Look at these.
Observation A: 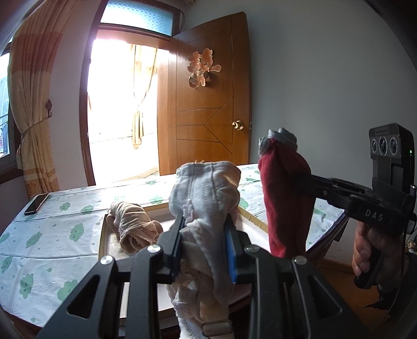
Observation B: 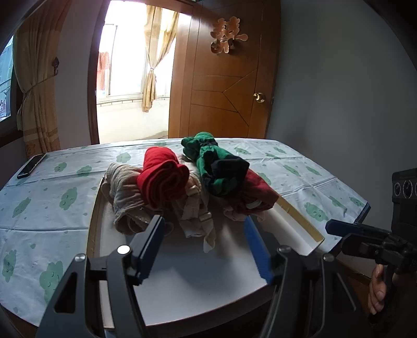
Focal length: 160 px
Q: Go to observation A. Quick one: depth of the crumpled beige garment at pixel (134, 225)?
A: 22.5cm
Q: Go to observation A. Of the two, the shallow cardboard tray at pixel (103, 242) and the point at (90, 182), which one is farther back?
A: the point at (90, 182)
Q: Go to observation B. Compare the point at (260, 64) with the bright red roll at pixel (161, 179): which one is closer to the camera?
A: the bright red roll at pixel (161, 179)
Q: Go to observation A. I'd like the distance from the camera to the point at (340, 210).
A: 33.9cm
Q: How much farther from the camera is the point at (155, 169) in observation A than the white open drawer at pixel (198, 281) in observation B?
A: 301.3cm
